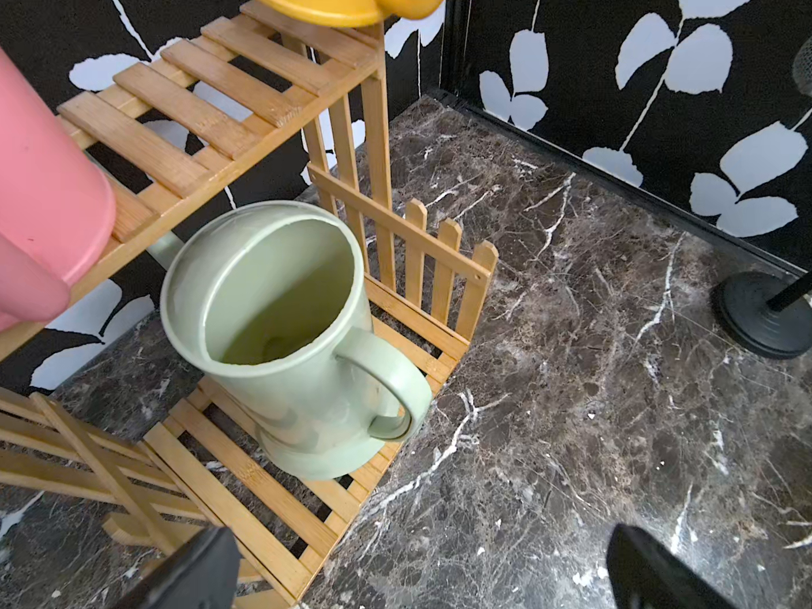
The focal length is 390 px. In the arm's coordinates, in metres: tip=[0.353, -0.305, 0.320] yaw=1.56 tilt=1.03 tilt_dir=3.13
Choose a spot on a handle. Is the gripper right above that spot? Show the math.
Handle: at (362, 346)
Going straight down, the gripper lands at: (418, 570)
Gap right in the image ≈ -0.031 m
Gap up in the image ≈ 0.093 m
Image right, in the arm's axes = (cos(yaw), sin(yaw)) = (cos(1.56), sin(1.56)) = (0.011, 1.000)
Image up, in the arm's axes = (-sin(yaw), cos(yaw)) = (-1.000, 0.011)
Move = gap right × image right + gap up × image up = -0.031 × (0.011, 1.000) + 0.093 × (-1.000, 0.011) = (-0.093, -0.030) m
Goal = tip + move = (0.353, -0.305) + (-0.093, -0.030) = (0.260, -0.335) m
Length of the move = √((-0.093)² + (-0.030)²) = 0.098 m
Lined up (within 0.02 m)? 0.098 ≥ 0.02, so no
